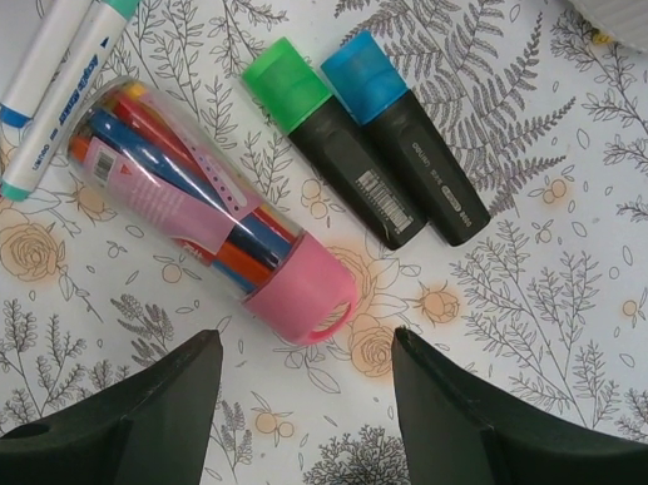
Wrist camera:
Tell me which is closer to the gripper: the cylinder at pixel (x=138, y=149) or the blue cap at pixel (x=361, y=72).
the cylinder
